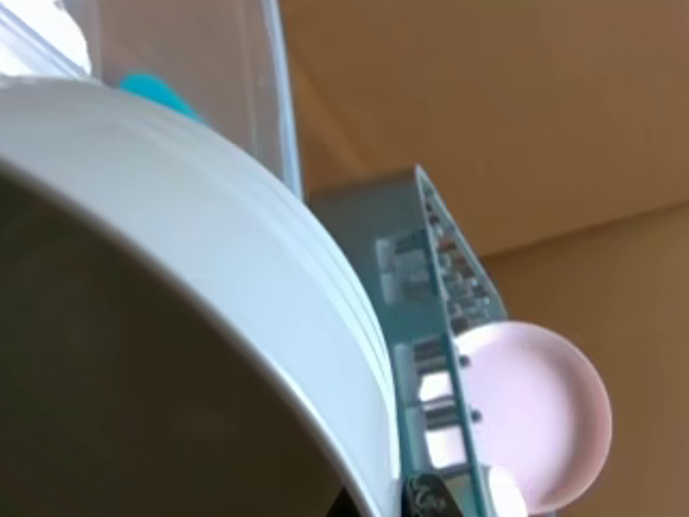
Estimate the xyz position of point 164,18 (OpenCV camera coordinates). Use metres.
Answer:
(-0.083, -0.112, 0.330)

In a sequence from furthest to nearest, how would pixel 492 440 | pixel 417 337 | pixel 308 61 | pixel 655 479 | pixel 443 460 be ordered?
pixel 655 479
pixel 308 61
pixel 492 440
pixel 417 337
pixel 443 460

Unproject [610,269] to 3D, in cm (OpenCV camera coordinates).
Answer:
(46.4, 1.9, 118.0)

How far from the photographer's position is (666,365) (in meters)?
1.090

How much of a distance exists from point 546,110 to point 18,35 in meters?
0.684

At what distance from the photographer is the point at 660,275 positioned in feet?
3.749

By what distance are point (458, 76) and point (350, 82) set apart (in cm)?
12.3

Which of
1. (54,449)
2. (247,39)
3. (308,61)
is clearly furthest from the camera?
(308,61)

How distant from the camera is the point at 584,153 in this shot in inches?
38.02

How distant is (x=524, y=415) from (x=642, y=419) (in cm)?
50.1

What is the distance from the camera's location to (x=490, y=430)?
2.232 feet

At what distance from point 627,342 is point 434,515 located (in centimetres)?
115.2

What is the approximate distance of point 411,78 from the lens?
0.782 m

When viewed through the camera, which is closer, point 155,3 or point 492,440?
point 155,3

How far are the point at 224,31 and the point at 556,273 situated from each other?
1005mm

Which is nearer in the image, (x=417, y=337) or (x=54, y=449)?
(x=54, y=449)

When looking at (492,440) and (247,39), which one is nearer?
(247,39)

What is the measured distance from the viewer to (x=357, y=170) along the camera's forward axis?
2.701 ft

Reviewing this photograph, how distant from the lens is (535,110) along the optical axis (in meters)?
0.861

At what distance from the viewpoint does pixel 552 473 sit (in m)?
0.645

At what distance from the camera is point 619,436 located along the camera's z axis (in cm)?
108.1

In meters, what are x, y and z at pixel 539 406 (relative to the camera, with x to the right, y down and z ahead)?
(0.196, 0.148, 0.683)

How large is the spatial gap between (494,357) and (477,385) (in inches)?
1.31
